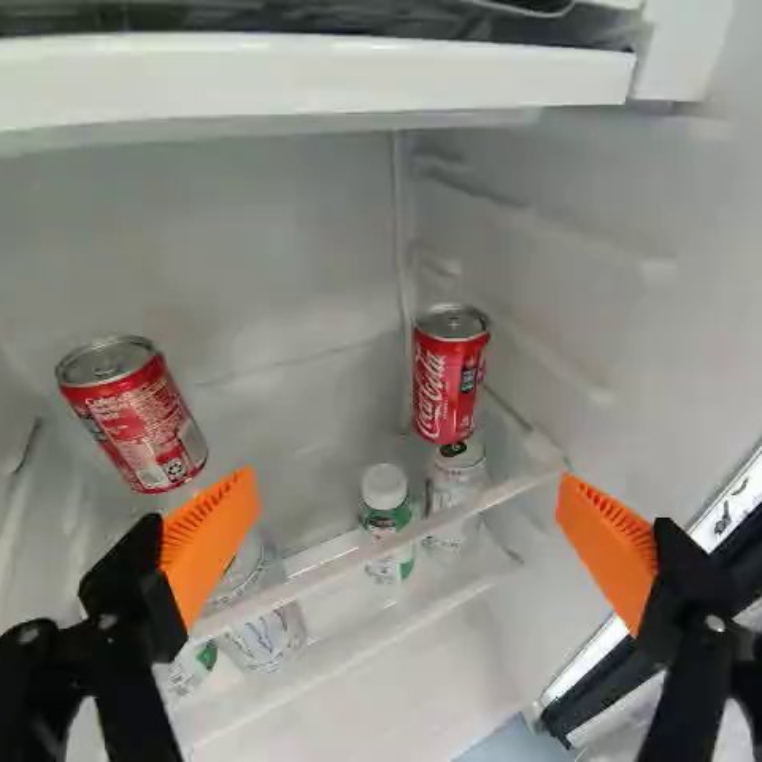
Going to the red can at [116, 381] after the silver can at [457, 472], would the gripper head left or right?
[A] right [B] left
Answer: B
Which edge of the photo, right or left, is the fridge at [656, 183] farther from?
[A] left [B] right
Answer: A
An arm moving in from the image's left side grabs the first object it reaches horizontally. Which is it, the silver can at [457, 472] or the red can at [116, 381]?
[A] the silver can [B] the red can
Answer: B
